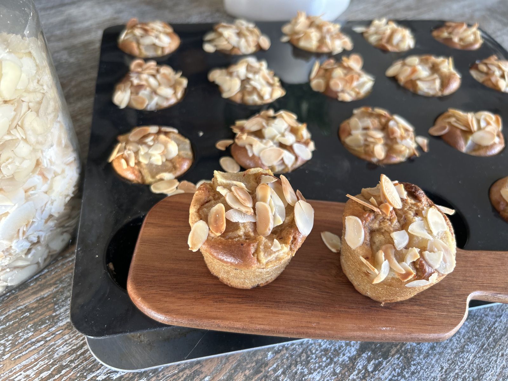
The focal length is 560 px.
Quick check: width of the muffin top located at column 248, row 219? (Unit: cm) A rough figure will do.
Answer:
Approximately 5 centimetres.
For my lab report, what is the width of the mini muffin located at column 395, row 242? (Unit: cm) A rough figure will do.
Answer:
Approximately 5 centimetres.
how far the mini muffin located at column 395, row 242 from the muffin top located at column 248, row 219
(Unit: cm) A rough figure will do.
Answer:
Approximately 6 centimetres.
